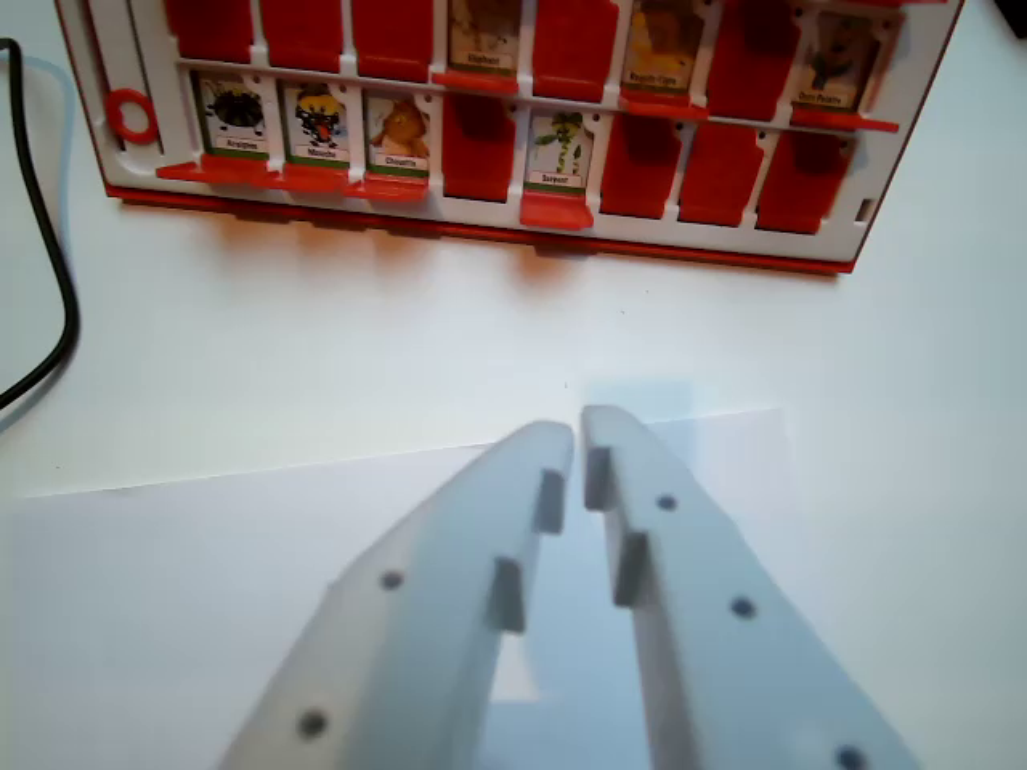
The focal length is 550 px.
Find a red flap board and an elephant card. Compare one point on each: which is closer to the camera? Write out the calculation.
Red flap board: pixel (482, 230), depth ~ 23.4 cm
Elephant card: pixel (487, 32), depth ~ 19.7 cm
Comparison: 19.7 < 23.4
Closer to the camera: elephant card
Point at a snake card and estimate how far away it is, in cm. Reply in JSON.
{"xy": [559, 151], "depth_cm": 21.9}
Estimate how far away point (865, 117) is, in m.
0.205
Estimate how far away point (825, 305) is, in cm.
24.1
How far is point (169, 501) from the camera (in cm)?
20.7
